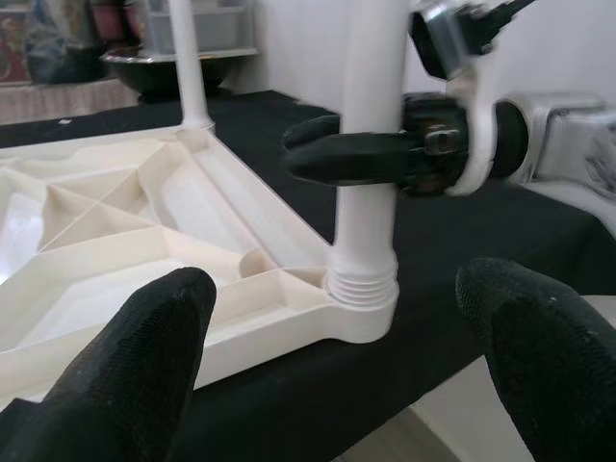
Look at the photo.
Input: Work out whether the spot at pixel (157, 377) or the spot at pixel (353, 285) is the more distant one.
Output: the spot at pixel (353, 285)
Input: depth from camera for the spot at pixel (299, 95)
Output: roughly 36.4 inches
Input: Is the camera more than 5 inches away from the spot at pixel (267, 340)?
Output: yep
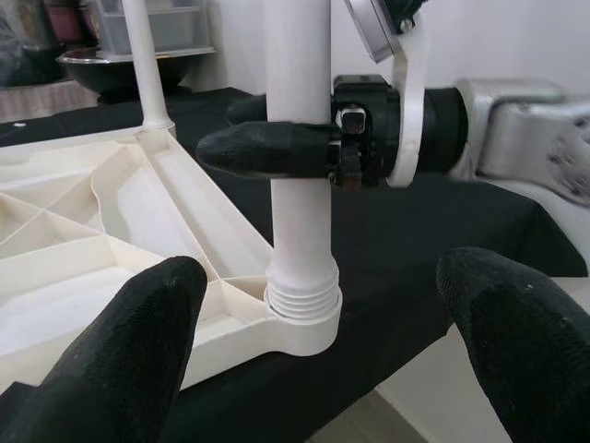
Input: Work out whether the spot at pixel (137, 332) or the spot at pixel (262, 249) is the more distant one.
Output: the spot at pixel (262, 249)
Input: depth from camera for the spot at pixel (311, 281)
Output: roughly 10.2 inches
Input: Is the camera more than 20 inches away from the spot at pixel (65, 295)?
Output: nope
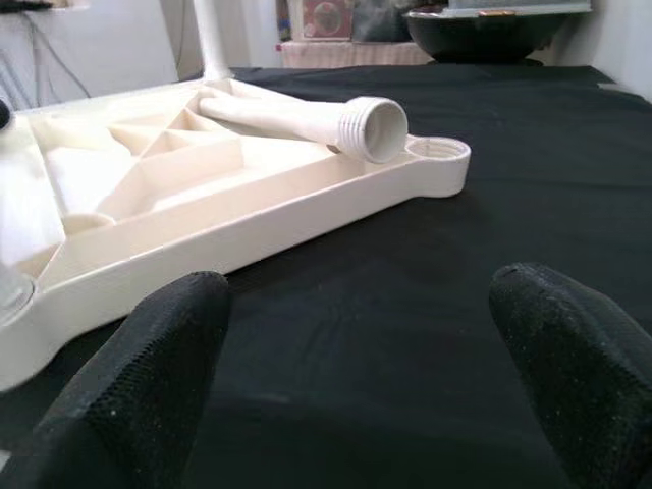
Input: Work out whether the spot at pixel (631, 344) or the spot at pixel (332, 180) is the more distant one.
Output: the spot at pixel (332, 180)
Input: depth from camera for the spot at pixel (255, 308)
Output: roughly 10.2 inches
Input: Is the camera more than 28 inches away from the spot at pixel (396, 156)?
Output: nope
